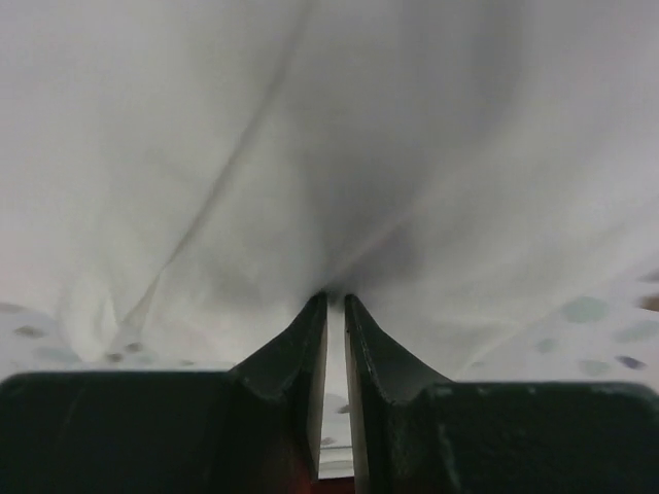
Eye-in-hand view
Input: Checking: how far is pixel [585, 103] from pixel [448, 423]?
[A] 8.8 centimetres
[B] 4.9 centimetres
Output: [A]
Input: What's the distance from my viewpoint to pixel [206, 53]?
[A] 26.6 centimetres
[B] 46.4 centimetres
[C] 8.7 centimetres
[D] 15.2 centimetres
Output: [C]
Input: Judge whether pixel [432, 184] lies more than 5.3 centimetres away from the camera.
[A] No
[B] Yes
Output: [B]
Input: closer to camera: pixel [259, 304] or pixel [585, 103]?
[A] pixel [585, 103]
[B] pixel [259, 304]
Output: [A]
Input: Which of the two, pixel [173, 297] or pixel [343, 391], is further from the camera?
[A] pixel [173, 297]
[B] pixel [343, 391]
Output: [B]
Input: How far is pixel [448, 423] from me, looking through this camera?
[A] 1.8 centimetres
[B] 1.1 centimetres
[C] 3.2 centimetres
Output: [C]
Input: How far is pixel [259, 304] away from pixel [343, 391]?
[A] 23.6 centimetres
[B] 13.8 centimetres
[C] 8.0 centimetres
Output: [C]
